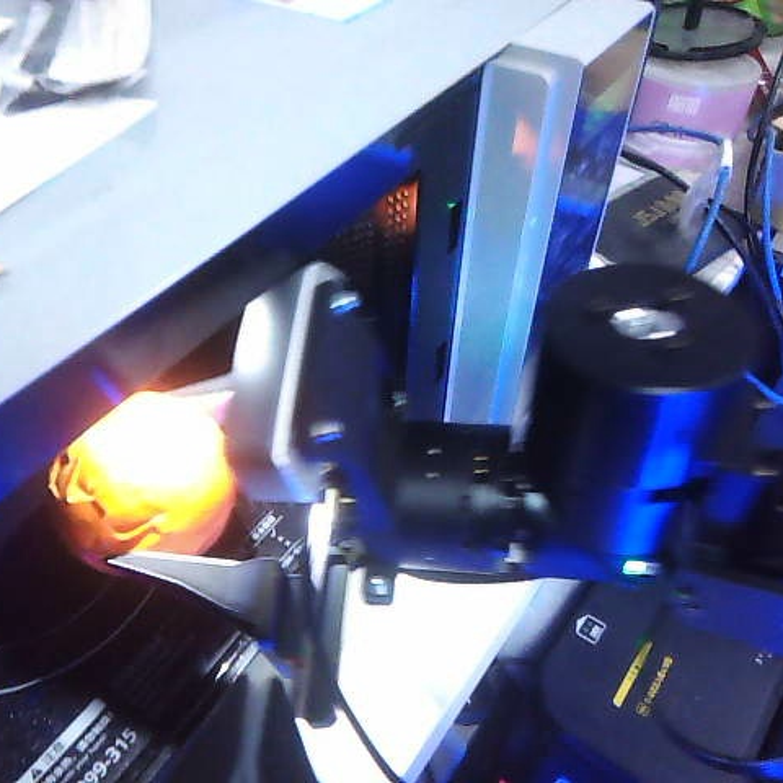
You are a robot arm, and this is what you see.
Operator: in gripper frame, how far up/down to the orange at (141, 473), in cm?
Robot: down by 9.0 centimeters
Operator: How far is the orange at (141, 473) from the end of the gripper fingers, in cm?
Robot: 20.7 centimeters
